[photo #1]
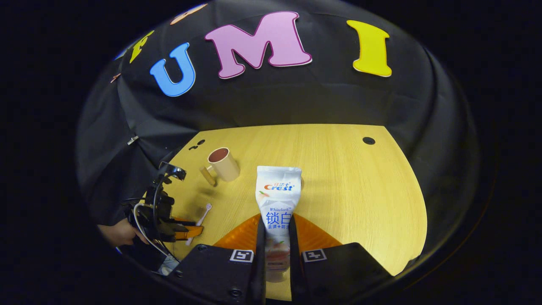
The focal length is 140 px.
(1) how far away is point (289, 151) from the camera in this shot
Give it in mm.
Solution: 514 mm
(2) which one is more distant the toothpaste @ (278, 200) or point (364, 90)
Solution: point (364, 90)
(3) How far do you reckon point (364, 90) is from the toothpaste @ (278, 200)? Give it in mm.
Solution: 567 mm
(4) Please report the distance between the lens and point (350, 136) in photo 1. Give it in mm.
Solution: 500 mm
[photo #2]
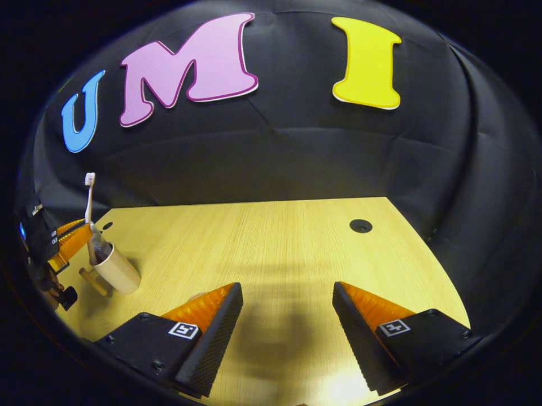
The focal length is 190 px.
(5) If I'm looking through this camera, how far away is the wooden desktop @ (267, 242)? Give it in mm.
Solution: 378 mm
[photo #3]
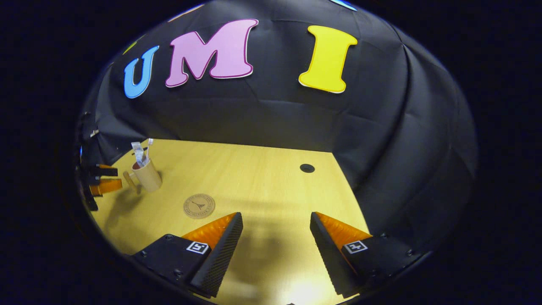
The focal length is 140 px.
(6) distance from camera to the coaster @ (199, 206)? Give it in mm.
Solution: 305 mm
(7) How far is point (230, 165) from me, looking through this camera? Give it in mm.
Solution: 472 mm
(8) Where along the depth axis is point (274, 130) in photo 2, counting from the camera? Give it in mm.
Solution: 373 mm
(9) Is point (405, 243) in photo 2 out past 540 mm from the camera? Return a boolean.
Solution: false
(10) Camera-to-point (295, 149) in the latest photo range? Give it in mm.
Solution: 593 mm
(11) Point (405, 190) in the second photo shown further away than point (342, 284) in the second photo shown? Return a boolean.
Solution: true
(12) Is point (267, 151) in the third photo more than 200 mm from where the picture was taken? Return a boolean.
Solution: true
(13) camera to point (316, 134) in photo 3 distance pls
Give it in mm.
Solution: 526 mm
